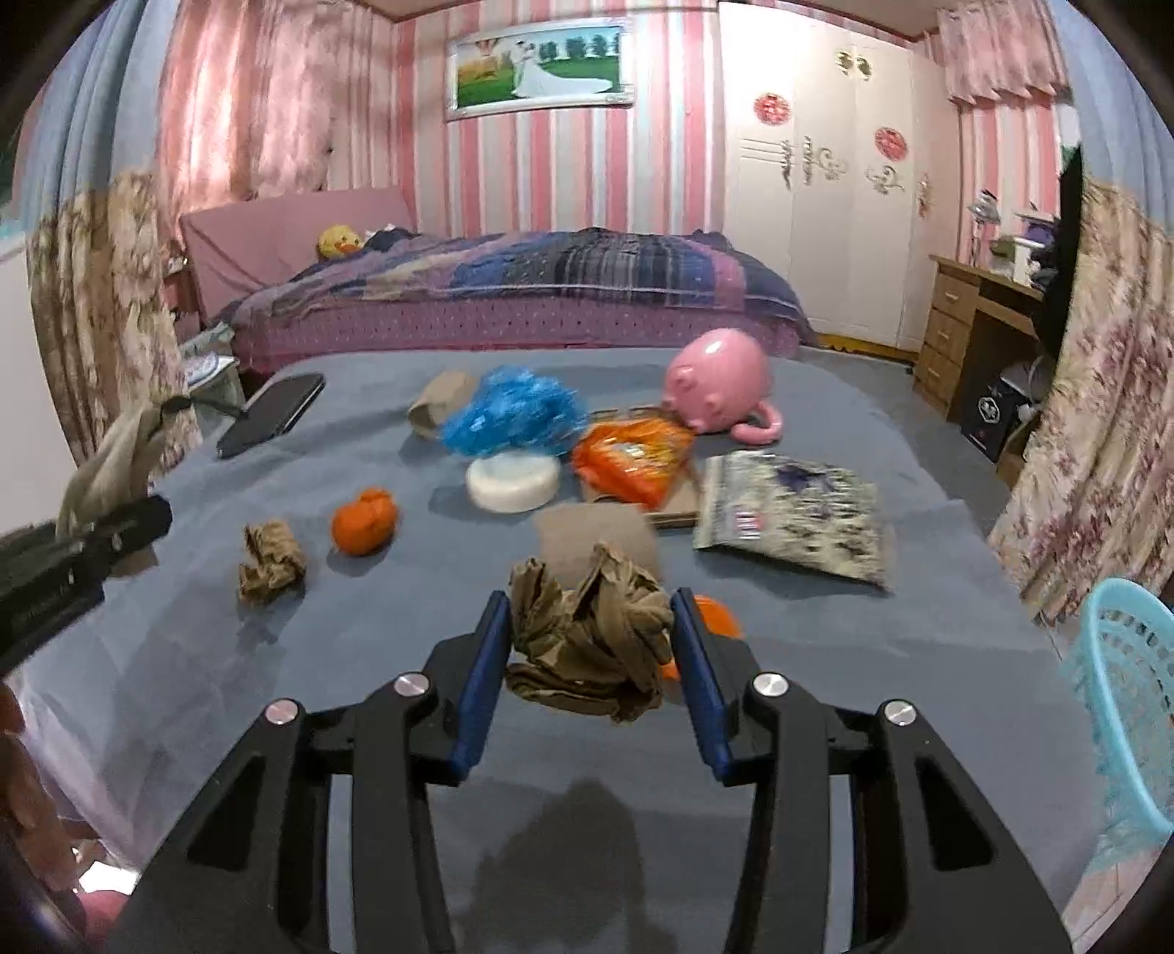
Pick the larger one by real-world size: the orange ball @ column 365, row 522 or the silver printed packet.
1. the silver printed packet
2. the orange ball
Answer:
1
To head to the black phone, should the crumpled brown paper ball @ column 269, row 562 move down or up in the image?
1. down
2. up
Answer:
2
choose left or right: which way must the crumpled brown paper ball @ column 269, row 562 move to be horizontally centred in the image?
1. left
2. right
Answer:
2
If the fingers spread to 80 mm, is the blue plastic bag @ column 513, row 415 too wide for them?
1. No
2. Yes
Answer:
1
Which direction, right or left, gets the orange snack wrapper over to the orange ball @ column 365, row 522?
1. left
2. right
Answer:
1
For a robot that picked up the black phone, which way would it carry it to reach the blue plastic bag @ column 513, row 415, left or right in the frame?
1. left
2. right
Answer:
2
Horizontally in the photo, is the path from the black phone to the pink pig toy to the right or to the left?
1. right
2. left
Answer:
1
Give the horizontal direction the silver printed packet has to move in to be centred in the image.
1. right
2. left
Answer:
2
